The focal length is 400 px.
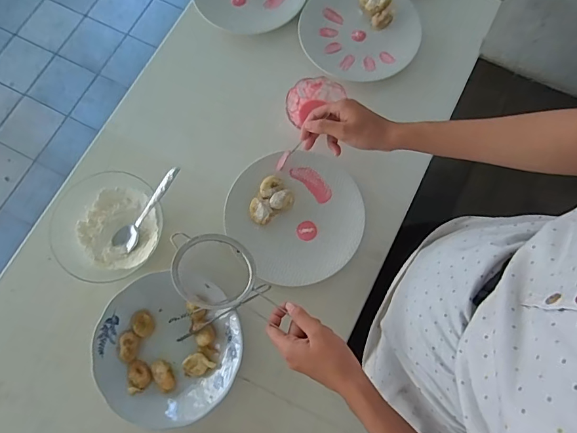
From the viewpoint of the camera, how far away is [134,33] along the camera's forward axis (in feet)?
5.24

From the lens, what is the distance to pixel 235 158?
699 mm

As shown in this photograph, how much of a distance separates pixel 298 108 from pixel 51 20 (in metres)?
1.50

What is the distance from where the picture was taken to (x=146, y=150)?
0.67m

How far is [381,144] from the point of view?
0.49 m

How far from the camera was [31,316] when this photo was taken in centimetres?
58.5

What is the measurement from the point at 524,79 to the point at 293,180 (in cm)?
130.5

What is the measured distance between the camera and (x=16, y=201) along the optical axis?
1416 mm

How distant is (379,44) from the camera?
2.265 feet

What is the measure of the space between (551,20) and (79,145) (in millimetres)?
1665

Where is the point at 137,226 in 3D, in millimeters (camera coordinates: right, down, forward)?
(-225, 14, 596)

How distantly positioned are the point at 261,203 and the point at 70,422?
391mm

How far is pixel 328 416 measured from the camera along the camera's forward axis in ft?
1.76

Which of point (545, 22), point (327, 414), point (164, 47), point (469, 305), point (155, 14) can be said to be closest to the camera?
point (469, 305)

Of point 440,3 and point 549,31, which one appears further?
point 549,31

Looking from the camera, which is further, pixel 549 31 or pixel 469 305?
pixel 549 31

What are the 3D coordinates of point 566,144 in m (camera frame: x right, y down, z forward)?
(0.277, -0.071, 0.398)

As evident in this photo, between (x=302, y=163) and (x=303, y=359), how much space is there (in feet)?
1.03

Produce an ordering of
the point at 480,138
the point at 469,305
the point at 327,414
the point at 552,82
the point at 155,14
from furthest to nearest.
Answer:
the point at 155,14
the point at 552,82
the point at 327,414
the point at 480,138
the point at 469,305

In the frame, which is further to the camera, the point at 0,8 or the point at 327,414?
the point at 0,8

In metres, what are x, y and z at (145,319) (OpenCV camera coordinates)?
(-0.200, 0.143, 0.559)

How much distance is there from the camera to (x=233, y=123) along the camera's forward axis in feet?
2.25

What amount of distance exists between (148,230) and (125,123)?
0.19 metres
